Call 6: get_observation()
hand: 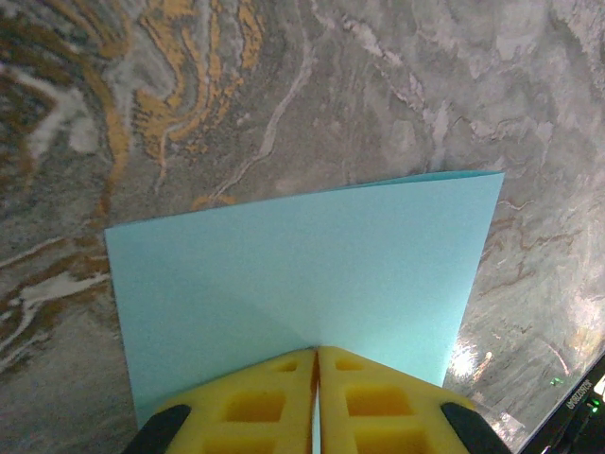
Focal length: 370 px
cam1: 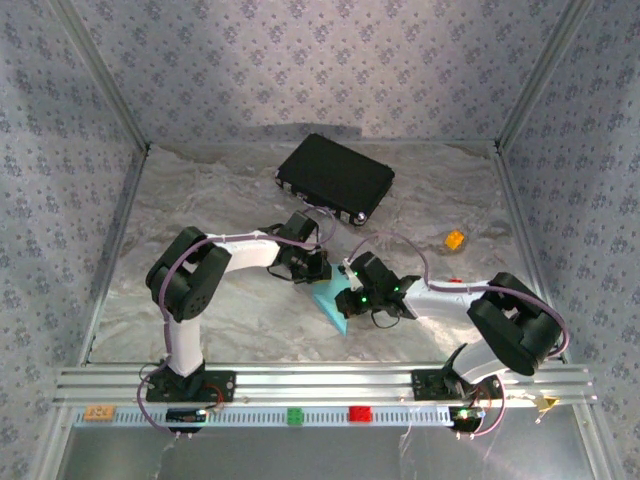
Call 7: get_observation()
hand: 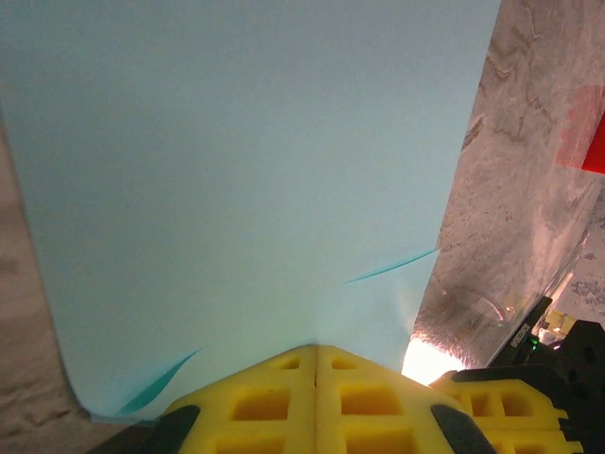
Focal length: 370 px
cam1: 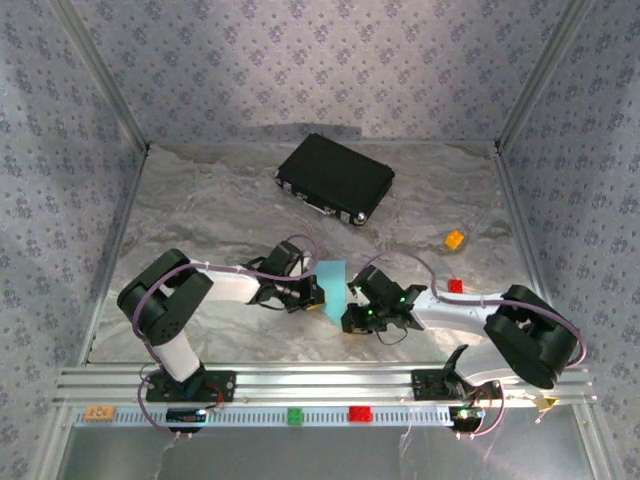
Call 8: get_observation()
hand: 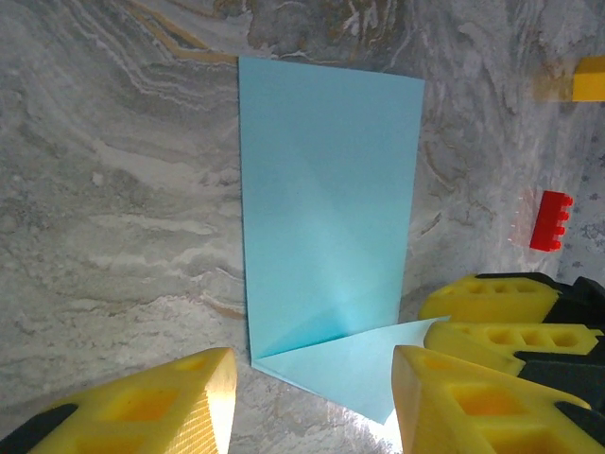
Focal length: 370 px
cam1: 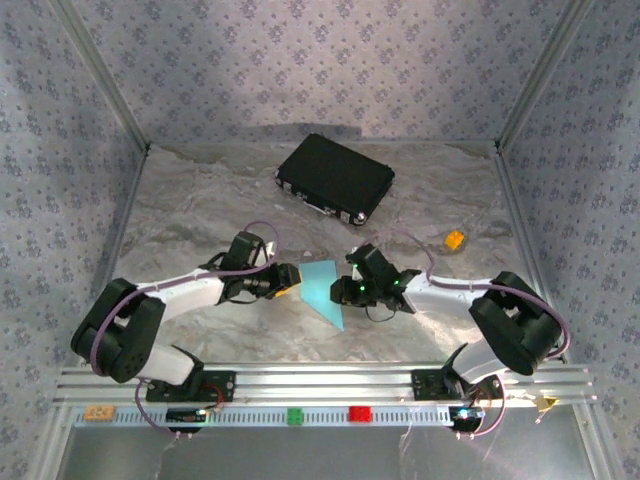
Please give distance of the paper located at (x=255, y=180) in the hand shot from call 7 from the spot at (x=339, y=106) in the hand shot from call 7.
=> Around 0.9 inches.
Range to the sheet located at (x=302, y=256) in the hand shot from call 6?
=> About 3.0 inches.
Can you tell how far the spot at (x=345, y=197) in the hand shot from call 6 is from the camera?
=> Maybe 3.1 inches.
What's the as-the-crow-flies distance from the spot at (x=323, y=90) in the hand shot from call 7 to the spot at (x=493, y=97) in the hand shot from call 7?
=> Just about 3.2 inches.
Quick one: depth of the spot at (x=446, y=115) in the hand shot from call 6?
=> It's about 3.6 inches away.
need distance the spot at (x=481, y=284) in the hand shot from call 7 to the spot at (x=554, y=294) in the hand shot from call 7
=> I'd say 15.9 inches.
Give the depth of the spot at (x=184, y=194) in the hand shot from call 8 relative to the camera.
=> 4.0 inches from the camera.
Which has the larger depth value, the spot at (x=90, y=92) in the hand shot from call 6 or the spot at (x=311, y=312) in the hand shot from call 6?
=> The spot at (x=311, y=312) in the hand shot from call 6 is farther.
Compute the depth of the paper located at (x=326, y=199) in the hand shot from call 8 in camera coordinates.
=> Its depth is about 5.7 inches.
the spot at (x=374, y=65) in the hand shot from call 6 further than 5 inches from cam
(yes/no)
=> no
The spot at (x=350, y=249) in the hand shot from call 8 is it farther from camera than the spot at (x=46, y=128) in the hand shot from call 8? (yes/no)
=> yes
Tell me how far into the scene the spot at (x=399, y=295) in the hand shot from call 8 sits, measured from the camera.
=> Estimated at 8.1 inches.
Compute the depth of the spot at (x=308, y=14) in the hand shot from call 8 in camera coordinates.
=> Depth: 4.6 inches.
